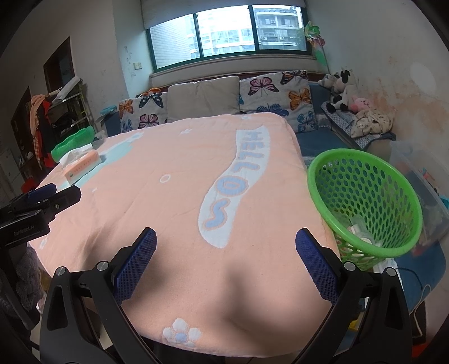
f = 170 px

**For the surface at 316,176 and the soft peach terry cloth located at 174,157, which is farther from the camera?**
The soft peach terry cloth located at 174,157

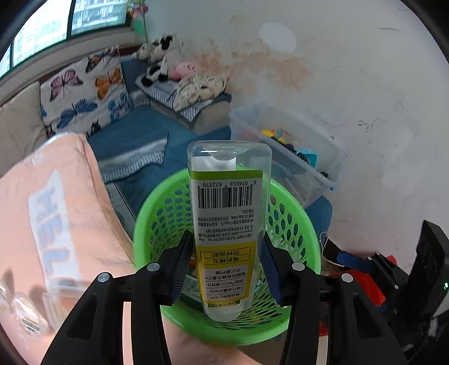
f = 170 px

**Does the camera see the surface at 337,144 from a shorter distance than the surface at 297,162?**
No

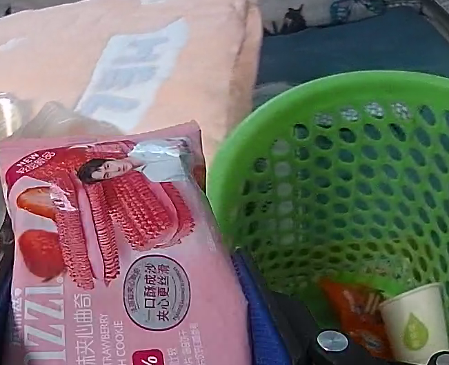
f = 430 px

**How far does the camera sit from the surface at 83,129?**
28.5 cm

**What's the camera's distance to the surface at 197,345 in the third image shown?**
9.4 cm

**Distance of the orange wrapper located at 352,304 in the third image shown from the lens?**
40.0 cm

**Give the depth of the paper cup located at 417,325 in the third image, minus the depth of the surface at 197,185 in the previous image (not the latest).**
25.5 cm

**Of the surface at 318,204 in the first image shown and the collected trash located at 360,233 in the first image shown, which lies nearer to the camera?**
The surface at 318,204 in the first image shown

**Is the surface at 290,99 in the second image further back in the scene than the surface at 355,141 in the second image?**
Yes

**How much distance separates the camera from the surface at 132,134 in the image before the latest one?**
79.8 cm

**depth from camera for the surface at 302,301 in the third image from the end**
13.5 cm

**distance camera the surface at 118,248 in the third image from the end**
21.7 cm

